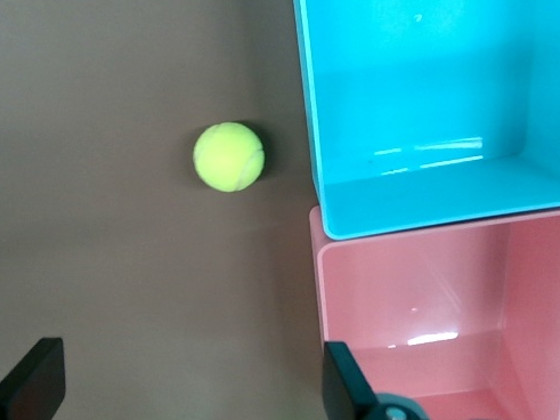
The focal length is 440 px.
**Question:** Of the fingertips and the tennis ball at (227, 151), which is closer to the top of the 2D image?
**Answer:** the tennis ball at (227, 151)

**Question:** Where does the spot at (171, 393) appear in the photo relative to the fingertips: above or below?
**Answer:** below

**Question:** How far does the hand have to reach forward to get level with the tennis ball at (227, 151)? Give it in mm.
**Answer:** about 259 millimetres

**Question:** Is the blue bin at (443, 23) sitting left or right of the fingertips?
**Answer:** right

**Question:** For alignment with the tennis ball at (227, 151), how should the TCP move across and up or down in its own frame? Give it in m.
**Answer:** right: 0.014 metres / up: 0.067 metres

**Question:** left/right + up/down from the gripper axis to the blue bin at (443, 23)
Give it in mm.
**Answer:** right: 217 millimetres / up: 186 millimetres

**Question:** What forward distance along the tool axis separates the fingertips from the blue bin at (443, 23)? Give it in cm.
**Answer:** about 26.8 centimetres

